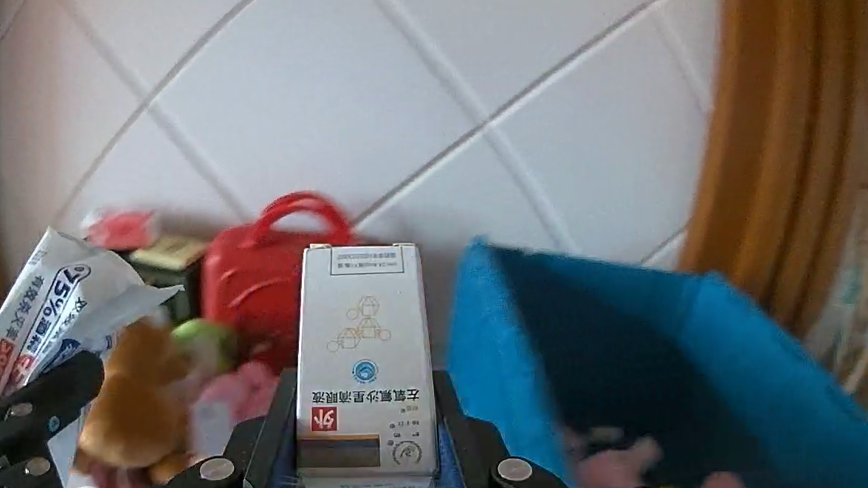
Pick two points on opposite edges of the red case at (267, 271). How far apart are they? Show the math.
True size ≈ 24.1 cm
Endpoints: (238, 334), (306, 192)
Apparent size = sqrt((306 - 238)^2 + (334 - 192)^2) = 157 px
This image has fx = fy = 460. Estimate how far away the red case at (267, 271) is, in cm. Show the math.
Depth = focal length * true size / apparent size = 460 * 24.1 / 157 = 70.6 cm
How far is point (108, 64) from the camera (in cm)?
69.3
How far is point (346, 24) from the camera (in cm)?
67.1
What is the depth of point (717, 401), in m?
0.462
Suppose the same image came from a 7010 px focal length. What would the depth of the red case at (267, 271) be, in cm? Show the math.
Depth = focal length * true size / apparent size = 7010 * 24.1 / 157 = 1076.1 cm
